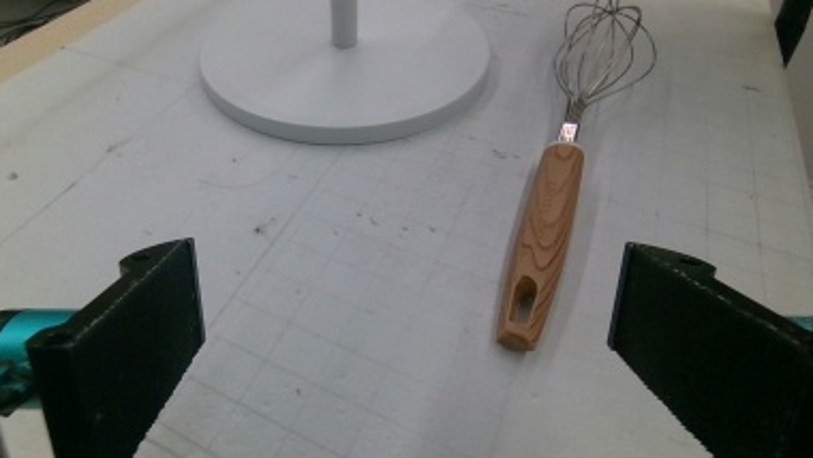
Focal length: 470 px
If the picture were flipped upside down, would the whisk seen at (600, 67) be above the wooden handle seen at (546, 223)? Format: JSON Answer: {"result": "no"}
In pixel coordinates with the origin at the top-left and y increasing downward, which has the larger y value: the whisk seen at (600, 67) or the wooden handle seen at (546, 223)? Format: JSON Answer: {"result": "the wooden handle"}
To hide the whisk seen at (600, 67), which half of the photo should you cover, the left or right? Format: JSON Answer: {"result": "right"}
